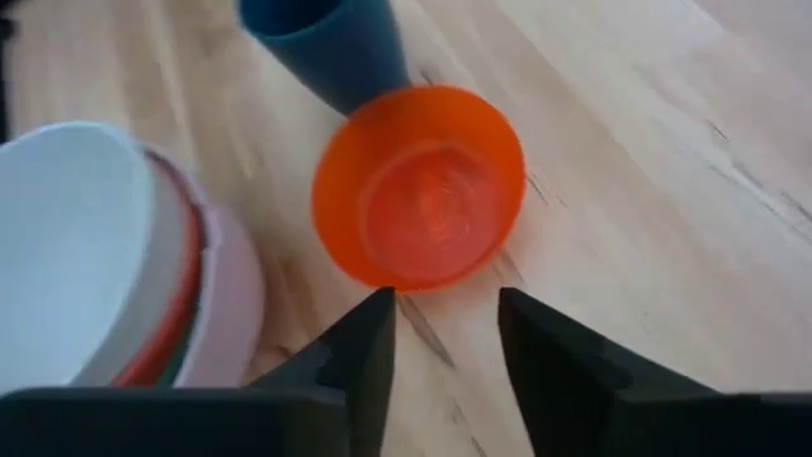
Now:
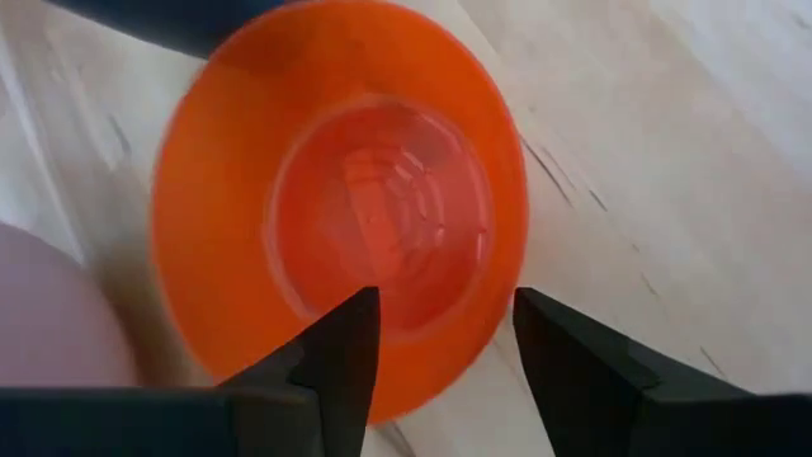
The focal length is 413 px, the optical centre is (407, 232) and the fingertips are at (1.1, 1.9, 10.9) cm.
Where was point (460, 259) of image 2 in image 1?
[478, 233]
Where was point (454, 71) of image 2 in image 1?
[488, 126]
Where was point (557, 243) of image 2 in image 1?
[537, 222]
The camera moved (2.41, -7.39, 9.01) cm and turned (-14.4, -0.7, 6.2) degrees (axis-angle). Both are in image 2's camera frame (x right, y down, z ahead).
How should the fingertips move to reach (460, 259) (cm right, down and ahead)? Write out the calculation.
Match in image 1: (478, 233)
Lens distortion: small
Corrected for the turn = (478, 233) rotated by (14.4, 0.7, -6.2) degrees = (480, 119)
Disparity in y = 119 - 259 = -140 px
Pixels from centre = 119 - 232 = -113 px
Depth = (focal length · move down - pixels from centre · move ahead) / disparity = (413 · (-7.39) - (-113) · 9.01) / (-140) = (-3052.07 - (-1018.13)) / (-140) = -2033.94 / (-140) = 14.5 cm
Right of the camera = (x - centre x) · depth / focal length = (460 - 407) · 14.5 / 413 = 1.9 cm
Down from the camera = (y - centre y) · depth / focal length = (259 - 232) · 14.5 / 413 = 0.9 cm
Offset = (right, down, depth) - fingertips = (1.9, 0.9, 14.5) - (1.1, 1.9, 10.9) = (0.8, -1.0, 3.6) cm
Between the fingers? no
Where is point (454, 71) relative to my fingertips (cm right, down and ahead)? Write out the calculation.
Match in image 1: (488, 126)
Lens distortion: small
Corrected for the turn = (488, 126) rotated by (14.4, 0.7, -6.2) degrees = (483, -5)
Disparity in y = -5 - 71 = -76 px
Pixels from centre = -5 - 232 = -237 px
Depth = (focal length · move down - pixels from centre · move ahead) / disparity = (413 · (-7.39) - (-237) · 9.01) / (-76) = (-3052.07 - (-2135.37)) / (-76) = -916.7 / (-76) = 12.1 cm
Right of the camera = (x - centre x) · depth / focal length = (454 - 407) · 12.1 / 413 = 1.4 cm
Down from the camera = (y - centre y) · depth / focal length = (71 - 232) · 12.1 / 413 = -4.7 cm
Offset = (right, down, depth) - fingertips = (1.4, -4.7, 12.1) - (1.1, 1.9, 10.9) = (0.3, -6.6, 1.2) cm
Between the fingers? no
